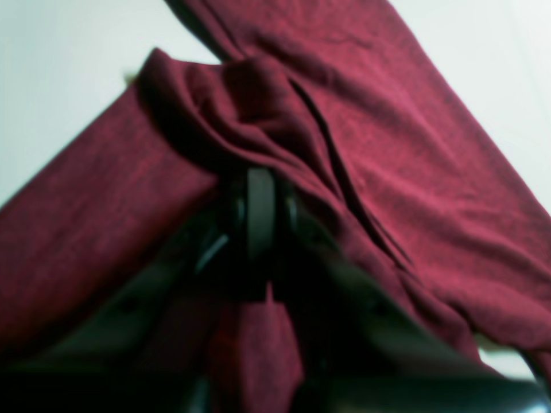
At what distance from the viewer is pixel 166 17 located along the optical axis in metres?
0.122

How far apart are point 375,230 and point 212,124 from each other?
87 millimetres

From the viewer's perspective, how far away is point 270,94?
12.8 centimetres

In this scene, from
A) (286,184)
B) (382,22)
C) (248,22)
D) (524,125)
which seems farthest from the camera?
(524,125)

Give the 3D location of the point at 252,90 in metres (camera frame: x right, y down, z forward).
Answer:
(-0.010, -0.048, 0.129)

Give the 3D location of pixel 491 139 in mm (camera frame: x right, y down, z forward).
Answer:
(138, -43, 211)

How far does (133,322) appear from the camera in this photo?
0.057 m

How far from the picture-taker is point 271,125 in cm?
12.8

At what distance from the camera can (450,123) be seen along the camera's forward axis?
0.649 ft

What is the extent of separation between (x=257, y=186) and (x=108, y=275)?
0.179ft

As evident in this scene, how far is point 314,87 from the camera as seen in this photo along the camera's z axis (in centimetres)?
15.1

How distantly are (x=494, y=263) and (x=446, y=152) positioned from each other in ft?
0.229

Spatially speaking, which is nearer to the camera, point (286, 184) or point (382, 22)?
point (286, 184)

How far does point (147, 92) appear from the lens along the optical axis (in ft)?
0.367

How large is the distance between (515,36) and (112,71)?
30.8 cm

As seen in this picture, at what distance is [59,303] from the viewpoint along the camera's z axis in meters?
0.086

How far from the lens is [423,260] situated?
0.164m

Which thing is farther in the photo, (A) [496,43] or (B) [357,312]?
(A) [496,43]

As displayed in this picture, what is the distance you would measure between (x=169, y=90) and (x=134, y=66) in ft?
0.051

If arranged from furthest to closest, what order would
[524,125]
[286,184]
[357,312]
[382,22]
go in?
[524,125] > [382,22] > [286,184] > [357,312]

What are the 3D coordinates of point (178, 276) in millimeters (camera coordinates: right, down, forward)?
(-22, 16, 70)

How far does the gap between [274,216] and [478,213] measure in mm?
150

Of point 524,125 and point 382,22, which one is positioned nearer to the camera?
point 382,22
